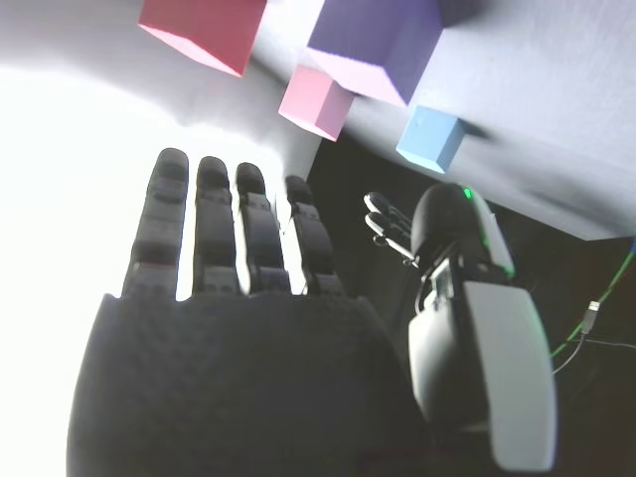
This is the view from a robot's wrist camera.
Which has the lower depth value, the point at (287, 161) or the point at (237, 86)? The point at (237, 86)
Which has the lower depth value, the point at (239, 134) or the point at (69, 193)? The point at (69, 193)
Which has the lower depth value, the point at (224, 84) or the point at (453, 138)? The point at (453, 138)
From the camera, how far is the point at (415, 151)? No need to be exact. Around 347 mm
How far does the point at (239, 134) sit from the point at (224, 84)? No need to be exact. Around 86 mm
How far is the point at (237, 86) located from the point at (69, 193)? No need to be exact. Around 277 mm
